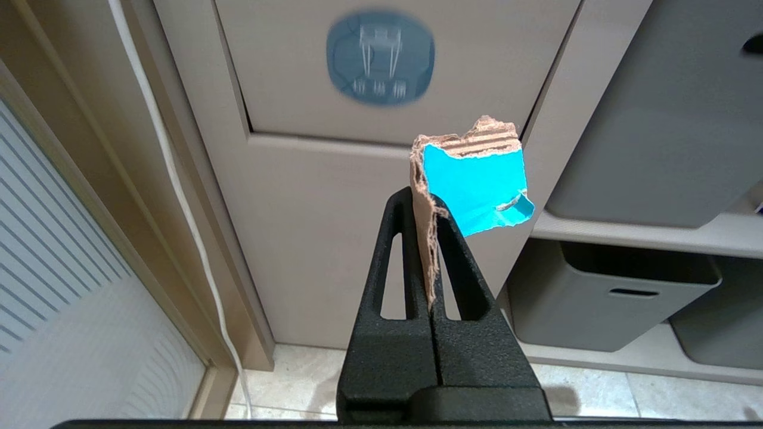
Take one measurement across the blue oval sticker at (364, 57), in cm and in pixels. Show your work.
Actual span ≈ 10.0 cm
Edges: (326, 57), (434, 57)
Apparent span = 434 − 326 = 108 px
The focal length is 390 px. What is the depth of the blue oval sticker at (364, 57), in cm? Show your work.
Distance = focal length × actual span / apparent span = 390 × 10.0 / 108 = 36.1 cm
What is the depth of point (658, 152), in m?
0.433
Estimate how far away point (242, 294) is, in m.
0.622
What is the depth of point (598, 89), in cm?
35.3
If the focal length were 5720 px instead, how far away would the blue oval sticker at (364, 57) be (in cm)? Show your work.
Distance = focal length × actual span / apparent span = 5720 × 10.0 / 108 = 529.6 cm
